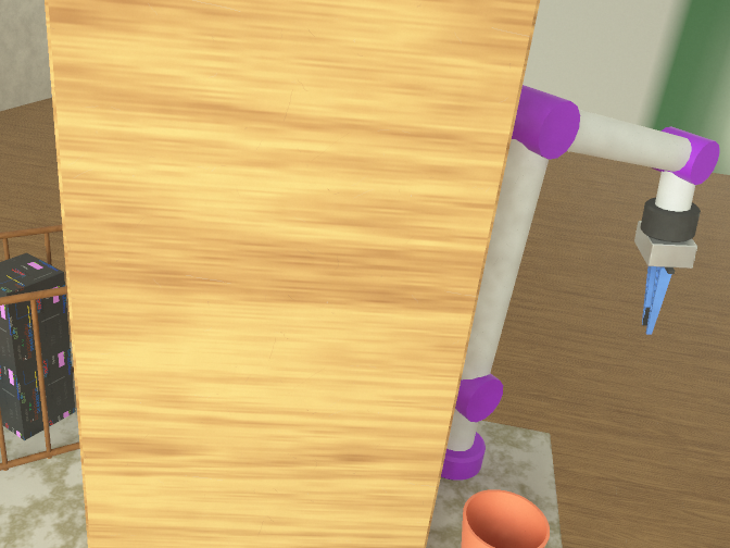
Question: Estimate the distance from the camera to the box at x=21, y=344. (in inches) No need to be exact. Return JSON.
Answer: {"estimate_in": 33}

Question: What distance is the spot at pixel x=110, y=496 from the camera at (inches)? No need to be exact. Return JSON.
Answer: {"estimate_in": 25}

Question: Estimate the real-world distance between the spot at pixel x=197, y=524 and the box at x=21, y=344. (in inches) No need to be exact. Return JSON.
Answer: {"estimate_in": 13}

Question: Range to the spot at pixel x=186, y=520 (inches)? No need to be exact. Return JSON.
Answer: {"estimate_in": 26}

